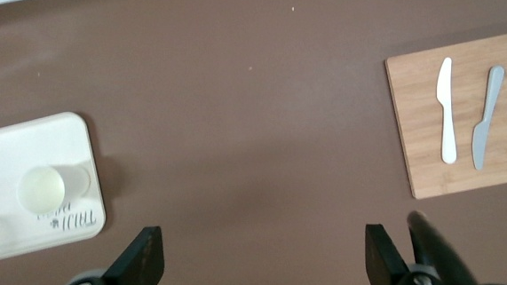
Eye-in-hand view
The vertical direction in the picture that takes the cup to the tray located at (35, 140) is up.
to get centred horizontally in the frame, the cup needs to go right.
